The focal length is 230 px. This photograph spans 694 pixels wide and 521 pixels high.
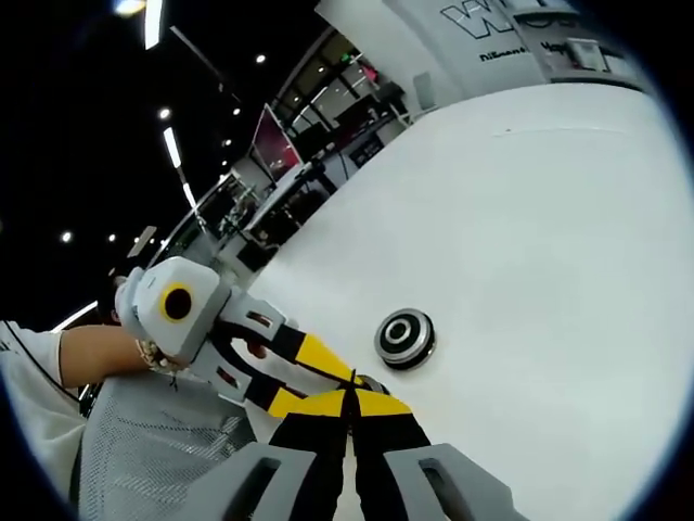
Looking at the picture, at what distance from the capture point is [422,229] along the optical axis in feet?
0.83

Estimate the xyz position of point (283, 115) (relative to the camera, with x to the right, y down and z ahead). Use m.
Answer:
(-1.260, -3.047, 3.437)

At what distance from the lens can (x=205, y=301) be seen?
0.15 metres

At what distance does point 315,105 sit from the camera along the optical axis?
10.262ft

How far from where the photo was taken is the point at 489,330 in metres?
0.13

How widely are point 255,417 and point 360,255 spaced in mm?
239

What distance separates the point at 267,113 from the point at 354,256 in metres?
0.57

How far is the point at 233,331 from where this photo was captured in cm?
17.0

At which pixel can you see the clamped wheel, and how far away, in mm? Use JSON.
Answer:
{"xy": [374, 383], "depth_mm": 142}

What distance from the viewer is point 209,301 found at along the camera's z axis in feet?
0.50

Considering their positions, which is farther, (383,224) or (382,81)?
(382,81)

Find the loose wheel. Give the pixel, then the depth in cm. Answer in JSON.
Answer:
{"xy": [405, 338], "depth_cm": 14.5}

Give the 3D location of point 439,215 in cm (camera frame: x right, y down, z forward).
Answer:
(10.6, -7.2, 25.0)

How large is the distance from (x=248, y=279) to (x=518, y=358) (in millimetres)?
4018

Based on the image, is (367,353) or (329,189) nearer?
(367,353)

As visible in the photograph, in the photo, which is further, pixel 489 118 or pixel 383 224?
pixel 489 118

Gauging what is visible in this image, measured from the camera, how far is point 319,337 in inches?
9.32

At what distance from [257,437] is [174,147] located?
156.26 inches

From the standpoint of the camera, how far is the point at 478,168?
0.27 metres
